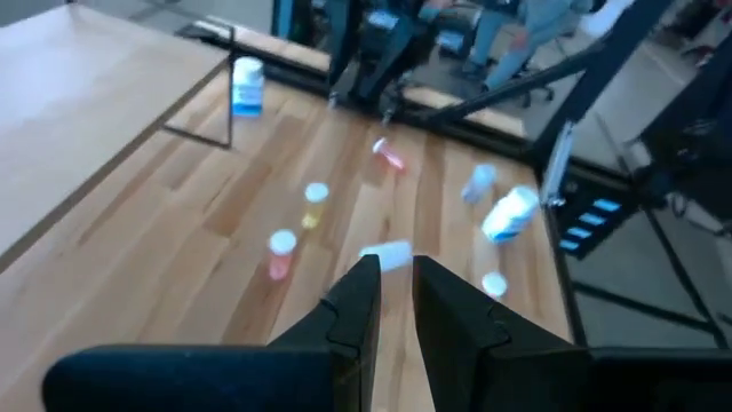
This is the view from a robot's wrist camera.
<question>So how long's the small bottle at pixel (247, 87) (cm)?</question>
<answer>The overall length of the small bottle at pixel (247, 87) works out to 9.1 centimetres.</answer>
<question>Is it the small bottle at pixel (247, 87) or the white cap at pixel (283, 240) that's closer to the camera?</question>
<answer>From the camera's viewpoint, the closer of the small bottle at pixel (247, 87) and the white cap at pixel (283, 240) is the white cap.</answer>
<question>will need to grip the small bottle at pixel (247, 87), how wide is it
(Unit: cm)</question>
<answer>The estimated width of the small bottle at pixel (247, 87) is 4.7 centimetres.</answer>
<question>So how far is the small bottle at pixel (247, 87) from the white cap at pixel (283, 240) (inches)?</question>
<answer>Between the small bottle at pixel (247, 87) and the white cap at pixel (283, 240), the distance is 12.3 inches.</answer>
